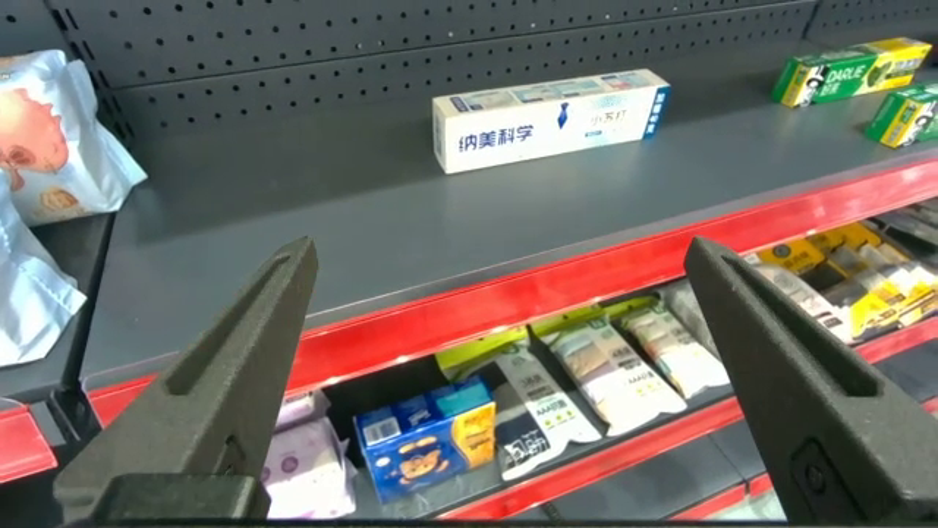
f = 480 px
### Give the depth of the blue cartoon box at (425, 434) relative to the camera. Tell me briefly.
The camera sees the blue cartoon box at (425, 434) at a depth of 55.6 cm.

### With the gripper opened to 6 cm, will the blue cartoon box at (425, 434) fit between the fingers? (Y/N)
N

